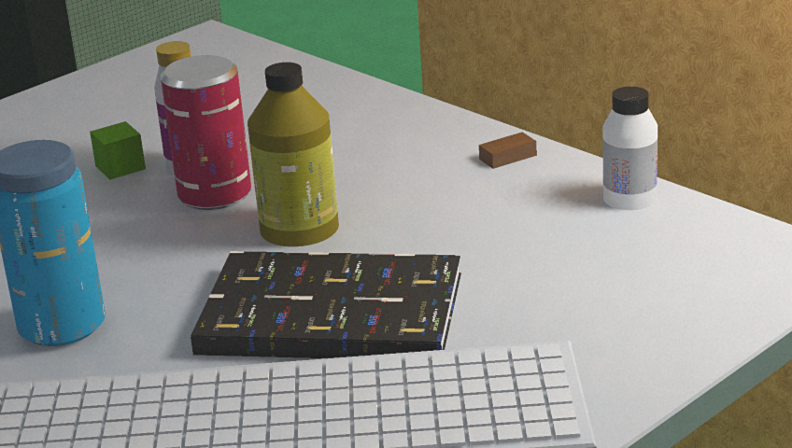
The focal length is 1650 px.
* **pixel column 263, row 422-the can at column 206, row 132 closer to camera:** Pixel column 263, row 422
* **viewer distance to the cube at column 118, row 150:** 4.9 feet
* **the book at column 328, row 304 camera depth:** 4.1 feet
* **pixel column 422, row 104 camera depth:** 5.3 feet
